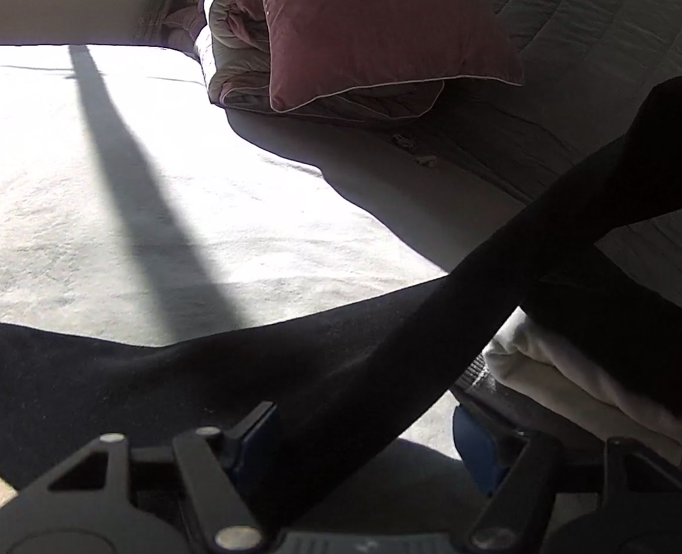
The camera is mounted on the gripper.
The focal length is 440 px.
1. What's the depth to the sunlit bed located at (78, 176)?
Around 14 inches
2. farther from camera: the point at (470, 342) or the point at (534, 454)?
The point at (470, 342)
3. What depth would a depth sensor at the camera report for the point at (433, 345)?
Around 6 inches
